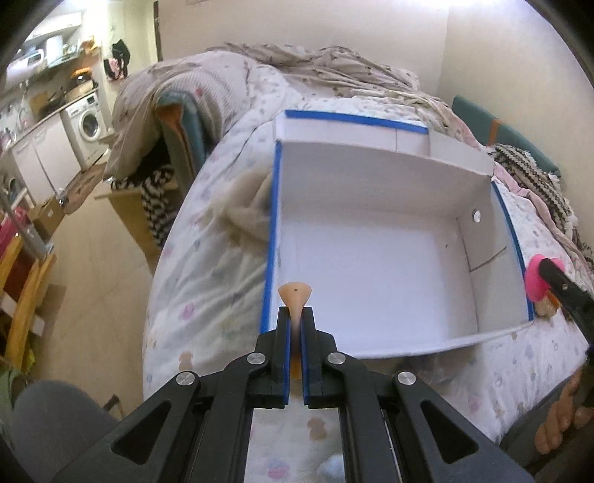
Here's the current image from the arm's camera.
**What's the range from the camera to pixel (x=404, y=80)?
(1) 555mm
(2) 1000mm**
2

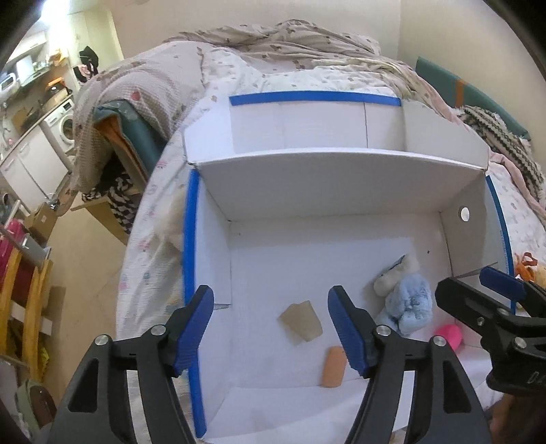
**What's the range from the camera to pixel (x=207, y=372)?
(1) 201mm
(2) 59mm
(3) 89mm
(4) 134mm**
4

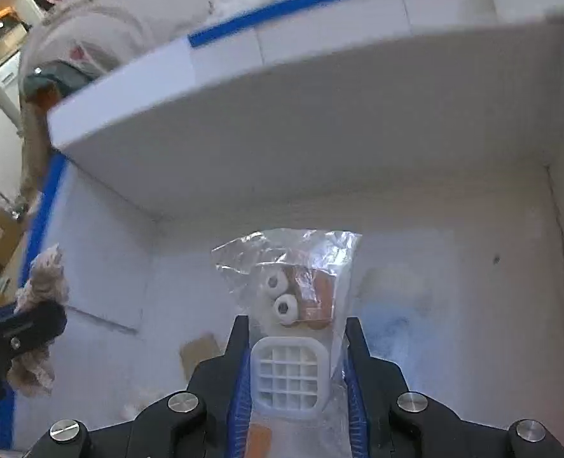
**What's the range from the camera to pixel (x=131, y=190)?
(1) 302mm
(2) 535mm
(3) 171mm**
1

